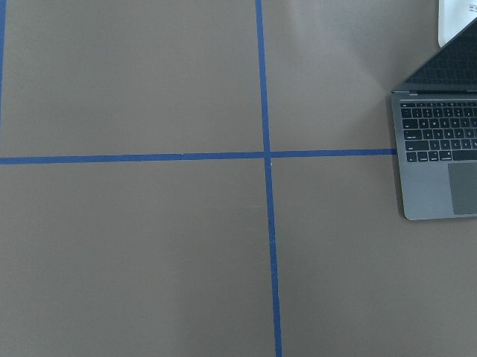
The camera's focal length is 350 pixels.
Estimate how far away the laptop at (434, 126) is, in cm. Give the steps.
True span ≈ 25.2 cm
Edge pixels: (434, 56), (434, 218)
Apparent span = 218 − 56 = 162 px
Distance = focal length × true span ÷ apparent span = 350 × 25.2 ÷ 162 = 54.4 cm
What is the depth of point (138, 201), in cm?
51.9
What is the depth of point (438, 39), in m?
0.607
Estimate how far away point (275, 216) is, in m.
0.537
